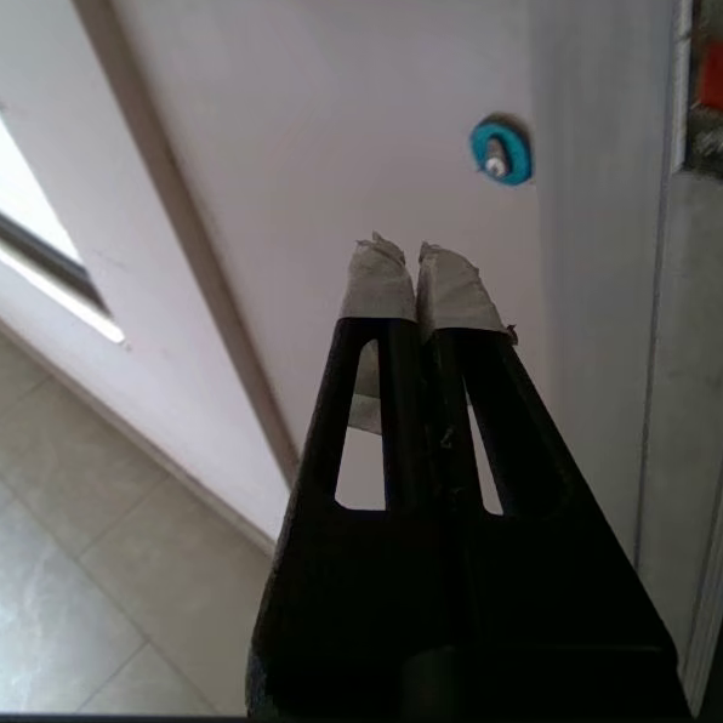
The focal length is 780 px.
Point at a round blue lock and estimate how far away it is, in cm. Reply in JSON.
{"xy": [501, 143], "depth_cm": 51.4}
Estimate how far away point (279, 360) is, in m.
1.030
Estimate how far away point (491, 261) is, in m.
0.587
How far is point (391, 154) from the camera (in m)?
0.603
